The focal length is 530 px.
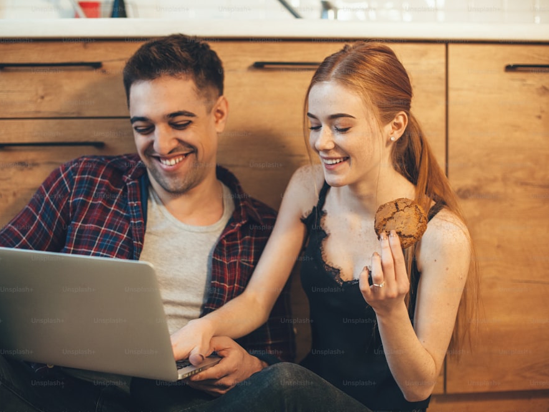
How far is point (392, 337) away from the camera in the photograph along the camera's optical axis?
908 mm

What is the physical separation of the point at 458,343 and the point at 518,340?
0.24 m

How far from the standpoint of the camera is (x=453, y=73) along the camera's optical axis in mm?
1333

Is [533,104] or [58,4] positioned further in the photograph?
[58,4]

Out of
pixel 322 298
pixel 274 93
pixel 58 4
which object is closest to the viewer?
pixel 322 298

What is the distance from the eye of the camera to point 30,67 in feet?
4.25

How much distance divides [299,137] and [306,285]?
396 millimetres

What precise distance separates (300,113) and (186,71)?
0.31 metres

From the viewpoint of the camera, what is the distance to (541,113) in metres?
1.35

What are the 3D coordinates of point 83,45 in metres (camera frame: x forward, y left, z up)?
(1.30, 0.47, 0.39)

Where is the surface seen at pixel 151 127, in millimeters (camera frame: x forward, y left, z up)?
(1208, 280, 179)

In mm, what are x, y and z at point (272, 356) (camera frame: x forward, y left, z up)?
(1097, 5, -310)

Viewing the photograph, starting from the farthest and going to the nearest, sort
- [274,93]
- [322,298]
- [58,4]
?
[58,4] > [274,93] > [322,298]

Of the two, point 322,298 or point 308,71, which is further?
point 308,71

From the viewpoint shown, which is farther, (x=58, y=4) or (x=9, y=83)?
(x=58, y=4)

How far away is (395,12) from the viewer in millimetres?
1798

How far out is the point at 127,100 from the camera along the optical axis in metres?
1.26

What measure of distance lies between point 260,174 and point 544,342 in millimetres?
837

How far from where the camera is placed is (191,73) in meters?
1.20

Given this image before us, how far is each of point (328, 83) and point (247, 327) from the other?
53 cm

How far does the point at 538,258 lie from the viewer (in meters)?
1.35

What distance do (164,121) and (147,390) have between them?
1.88 ft

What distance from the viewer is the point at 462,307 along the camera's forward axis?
116 centimetres
